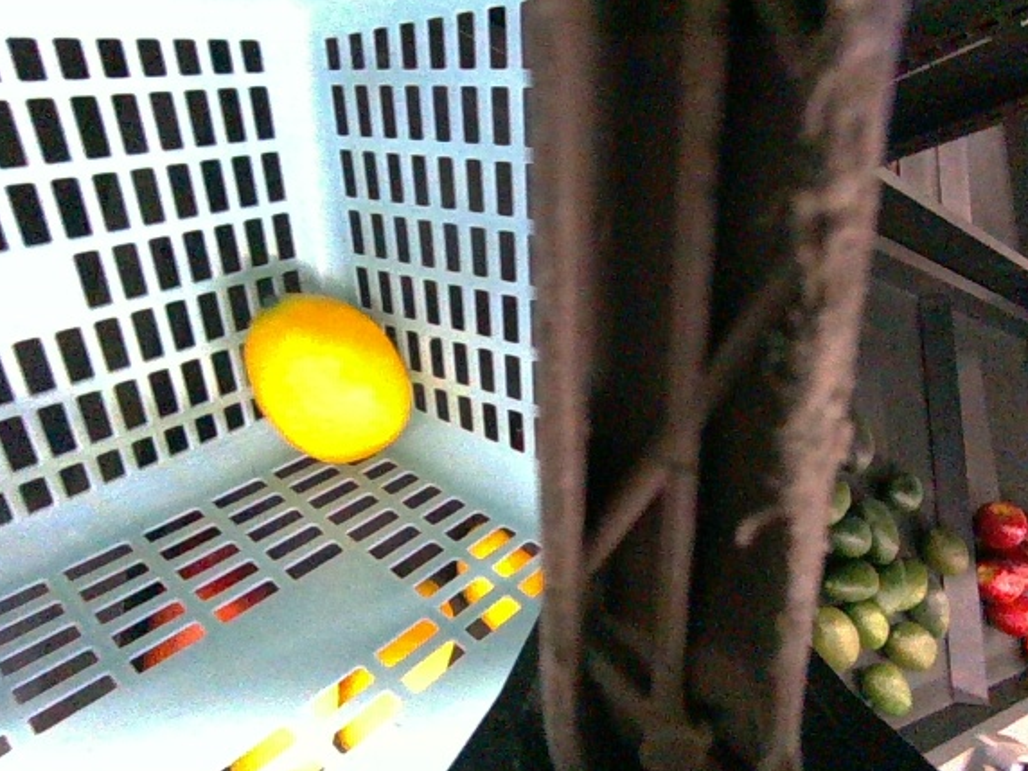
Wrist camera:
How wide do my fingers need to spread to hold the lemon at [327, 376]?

About 5.9 centimeters

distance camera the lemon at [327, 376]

About 28.4 centimeters

